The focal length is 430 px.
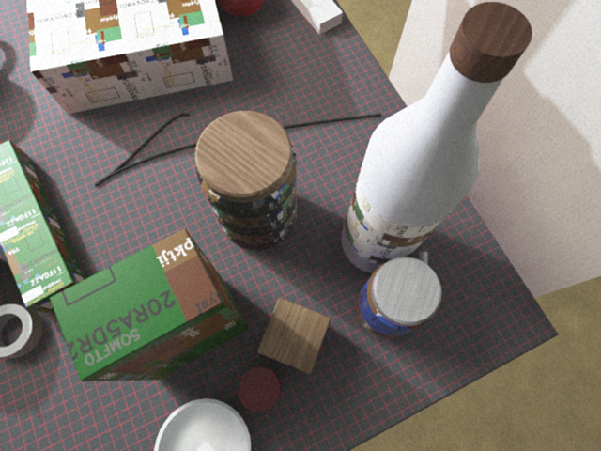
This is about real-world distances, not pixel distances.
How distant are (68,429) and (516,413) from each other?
0.948m

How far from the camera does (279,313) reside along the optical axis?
15.41 inches

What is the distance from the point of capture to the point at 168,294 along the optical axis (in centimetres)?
28.6

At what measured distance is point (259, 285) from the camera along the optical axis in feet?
1.483

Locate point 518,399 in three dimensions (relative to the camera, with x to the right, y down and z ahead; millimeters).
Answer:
(504, 402, 995)

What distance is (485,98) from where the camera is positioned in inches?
8.27

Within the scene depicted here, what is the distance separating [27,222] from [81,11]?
0.237 metres

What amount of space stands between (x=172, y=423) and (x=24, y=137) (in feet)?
1.213

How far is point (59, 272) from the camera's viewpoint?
0.419 meters

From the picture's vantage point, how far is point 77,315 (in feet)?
0.922

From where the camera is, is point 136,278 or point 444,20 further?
point 444,20

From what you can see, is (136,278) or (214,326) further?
(214,326)

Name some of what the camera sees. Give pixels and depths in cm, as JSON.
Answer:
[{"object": "jar", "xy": [249, 178], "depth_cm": 33.4}, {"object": "box", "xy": [147, 314], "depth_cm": 28.2}]

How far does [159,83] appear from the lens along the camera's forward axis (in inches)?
20.03

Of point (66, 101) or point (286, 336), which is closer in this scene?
point (286, 336)

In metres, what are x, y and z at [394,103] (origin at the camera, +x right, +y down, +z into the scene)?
(0.115, -0.149, 0.528)

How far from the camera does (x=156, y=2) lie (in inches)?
18.86

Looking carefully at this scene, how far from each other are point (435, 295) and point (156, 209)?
30.8 centimetres
